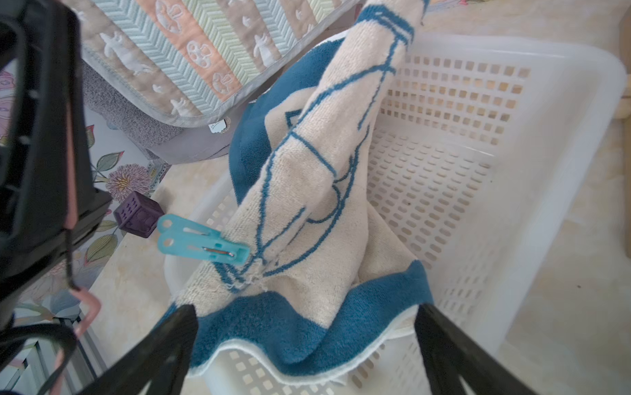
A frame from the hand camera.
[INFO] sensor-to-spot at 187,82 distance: 10 inches
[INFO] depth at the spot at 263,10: 9 inches
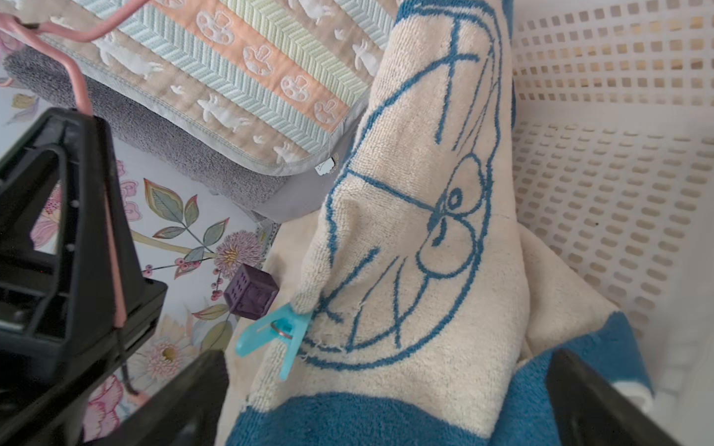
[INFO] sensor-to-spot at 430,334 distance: 9 inches
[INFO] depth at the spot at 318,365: 8 inches
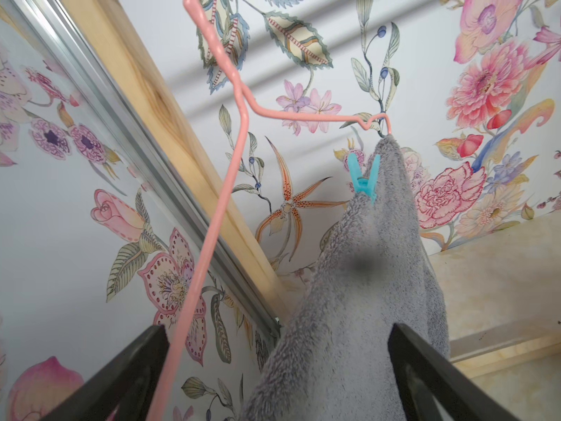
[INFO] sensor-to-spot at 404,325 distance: 4 inches
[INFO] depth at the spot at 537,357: 14 inches
